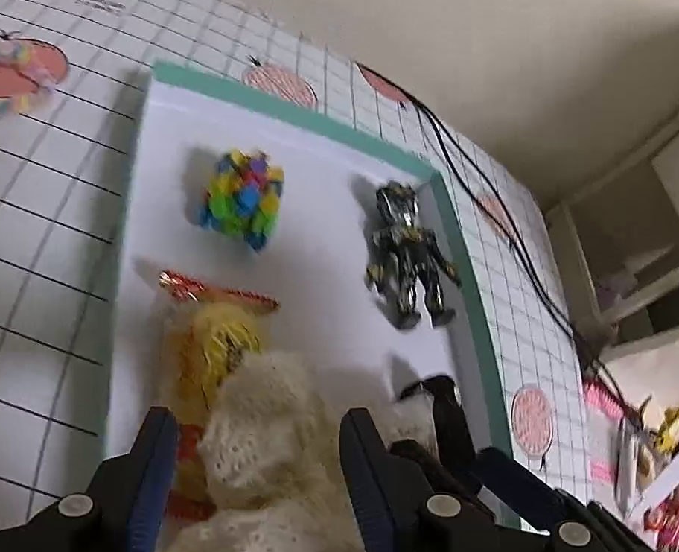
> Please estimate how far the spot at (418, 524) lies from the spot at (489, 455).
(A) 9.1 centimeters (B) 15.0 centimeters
B
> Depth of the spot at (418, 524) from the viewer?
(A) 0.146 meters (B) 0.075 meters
B
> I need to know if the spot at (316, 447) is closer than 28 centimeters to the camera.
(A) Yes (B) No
A
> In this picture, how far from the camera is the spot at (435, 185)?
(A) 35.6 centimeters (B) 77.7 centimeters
A
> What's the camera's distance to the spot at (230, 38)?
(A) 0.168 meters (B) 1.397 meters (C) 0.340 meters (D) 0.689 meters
C
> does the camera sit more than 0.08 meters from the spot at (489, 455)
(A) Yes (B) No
A
